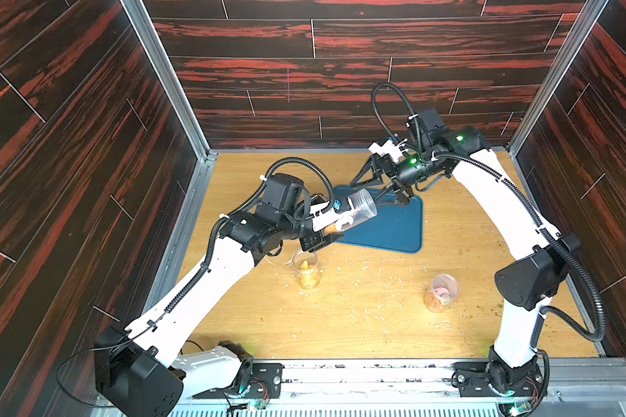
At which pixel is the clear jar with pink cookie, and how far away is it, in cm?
(443, 293), 83.7 cm
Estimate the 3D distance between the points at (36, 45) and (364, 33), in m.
0.705
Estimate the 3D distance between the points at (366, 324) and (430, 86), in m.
0.730
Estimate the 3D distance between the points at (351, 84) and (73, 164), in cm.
73.1
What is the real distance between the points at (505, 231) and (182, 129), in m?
1.063
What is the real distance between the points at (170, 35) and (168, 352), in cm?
84.5
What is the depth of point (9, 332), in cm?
52.9
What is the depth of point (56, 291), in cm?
62.9
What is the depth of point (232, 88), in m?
1.028
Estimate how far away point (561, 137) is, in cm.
98.8
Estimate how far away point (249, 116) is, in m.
1.120
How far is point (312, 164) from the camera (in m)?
0.561
